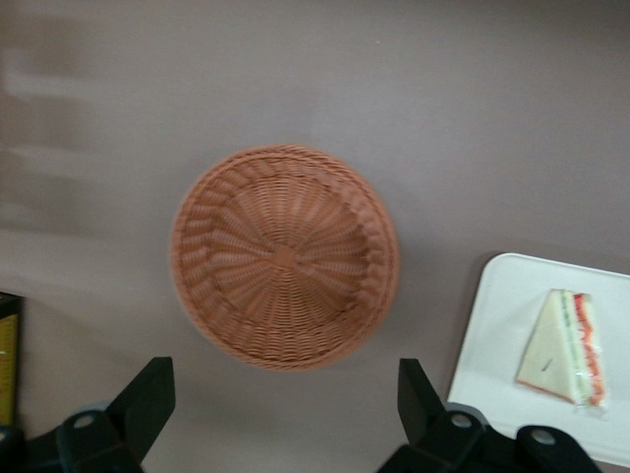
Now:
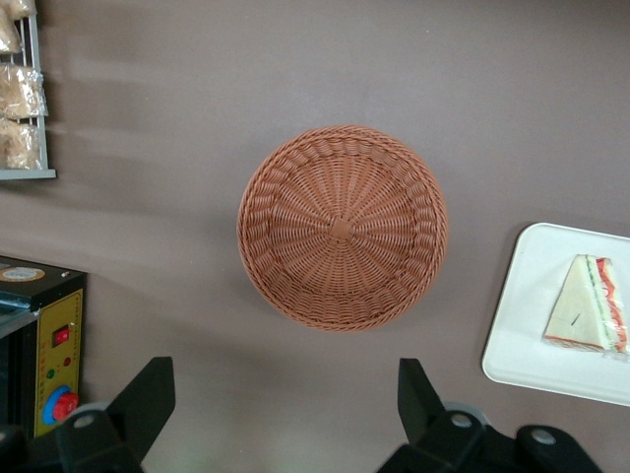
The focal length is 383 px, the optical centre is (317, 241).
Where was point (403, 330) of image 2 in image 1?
[357, 368]
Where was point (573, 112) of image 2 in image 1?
[542, 131]
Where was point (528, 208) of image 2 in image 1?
[494, 236]
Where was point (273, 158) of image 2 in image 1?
[205, 179]
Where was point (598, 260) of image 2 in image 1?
[575, 296]
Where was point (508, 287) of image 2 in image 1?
[474, 324]
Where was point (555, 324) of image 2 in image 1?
[527, 368]
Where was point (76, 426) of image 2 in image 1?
on the gripper
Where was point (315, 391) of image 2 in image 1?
[263, 432]
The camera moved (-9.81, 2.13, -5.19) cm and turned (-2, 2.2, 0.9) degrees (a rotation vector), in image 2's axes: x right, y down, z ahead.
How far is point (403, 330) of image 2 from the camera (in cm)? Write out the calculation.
Match in image 1: (357, 368)
Lens distortion: small
Without the rotation = (357, 368) rotated by (2, -2.2, -0.9) degrees = (344, 352)
Disparity in x = 344 - 403 = -59 px
Pixels from centre = 344 - 317 = 27 px
Depth = (focal length * move right - pixels from centre * move ahead) / disparity = (383 * (-9.81) - 27 * (-5.19)) / (-59) = (-3757.23 - (-140.13)) / (-59) = -3617.1 / (-59) = 61.3 cm
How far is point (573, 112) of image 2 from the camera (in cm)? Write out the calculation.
Match in image 1: (542, 131)
Lens distortion: small
Without the rotation = (542, 131) rotated by (2, -2.2, -0.9) degrees = (523, 116)
Disparity in x = 523 - 573 = -50 px
Pixels from centre = 523 - 317 = 206 px
Depth = (focal length * move right - pixels from centre * move ahead) / disparity = (383 * (-9.81) - 206 * (-5.19)) / (-50) = (-3757.23 - (-1069.14)) / (-50) = -2688.09 / (-50) = 53.8 cm
